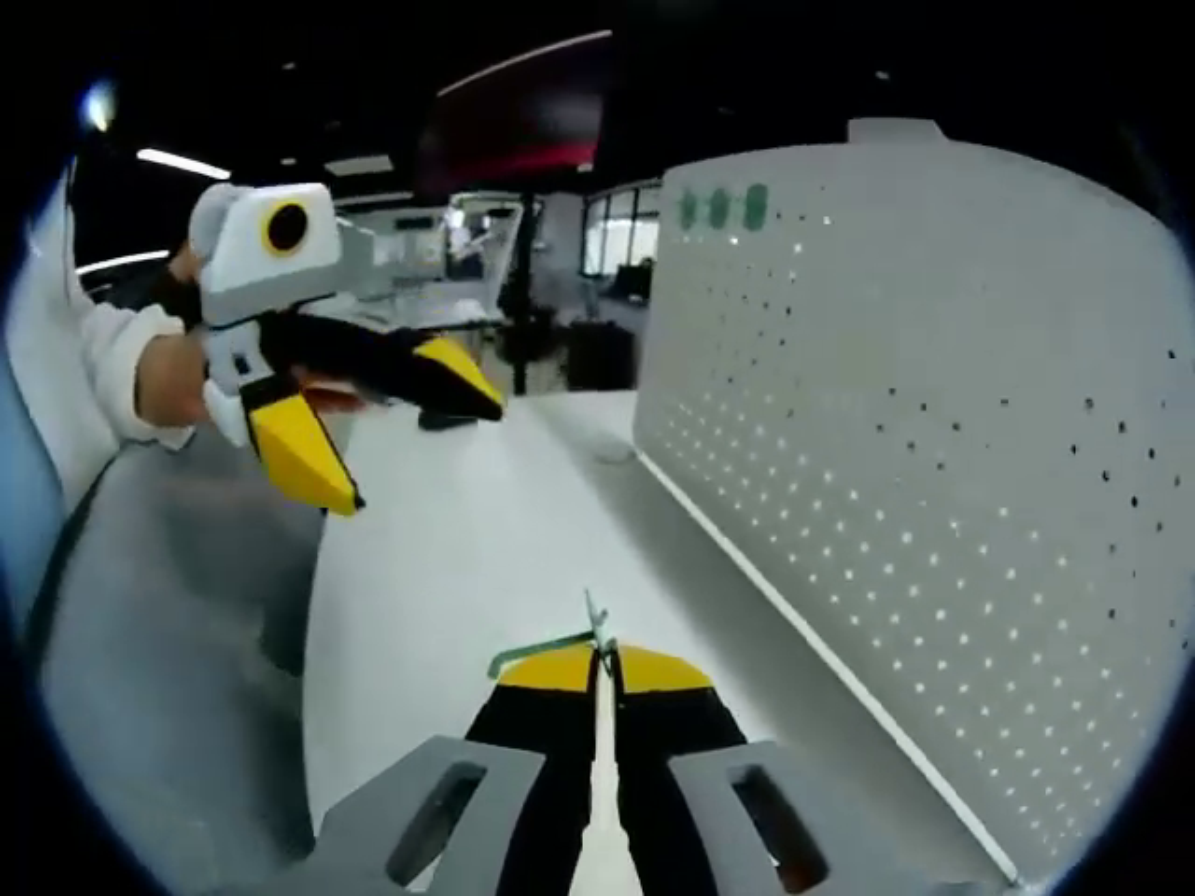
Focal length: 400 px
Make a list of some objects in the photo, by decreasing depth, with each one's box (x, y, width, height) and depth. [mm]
- black object: [392, 215, 47, 16]; 4399 mm
- black object: [444, 252, 41, 28]; 3948 mm
- black object: [607, 265, 47, 37]; 2706 mm
- black object: [566, 321, 71, 69]; 2624 mm
- black object: [506, 192, 30, 204]; 915 mm
- black object: [418, 409, 58, 22]; 530 mm

